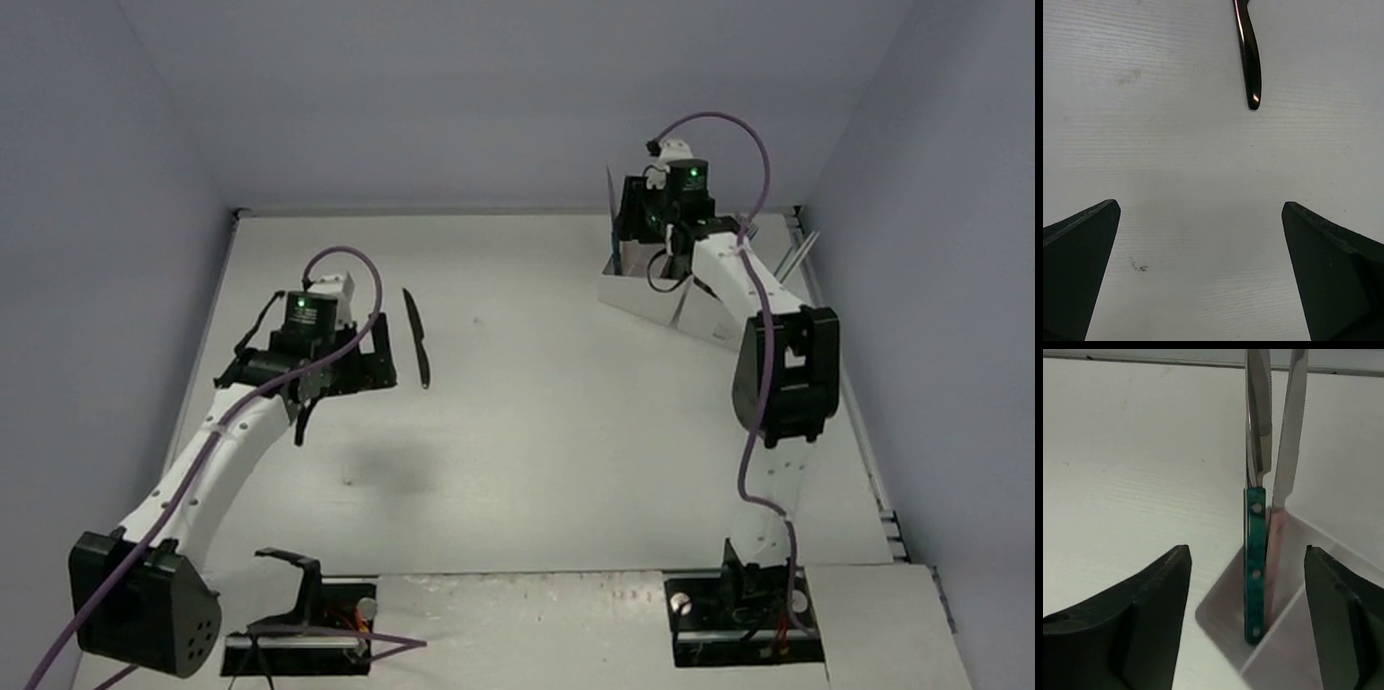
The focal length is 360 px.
I want to know how far the teal handle at column 1254, row 560 is from the surface at column 1303, row 553.
[A] 7.1 cm [B] 4.8 cm [C] 3.2 cm [D] 10.6 cm
-> [C]
How far does the camera sit from the teal handle at column 1254, row 560?
[A] 22.5 cm [B] 14.3 cm
-> [A]
Hey, which is nearer the camera, the surface at column 1303, row 666 or the surface at column 1278, row 442?
[A] the surface at column 1278, row 442 [B] the surface at column 1303, row 666
-> [B]
Which one's further back, the surface at column 1082, row 424 or the surface at column 1285, row 685?
[A] the surface at column 1285, row 685 [B] the surface at column 1082, row 424
-> [B]
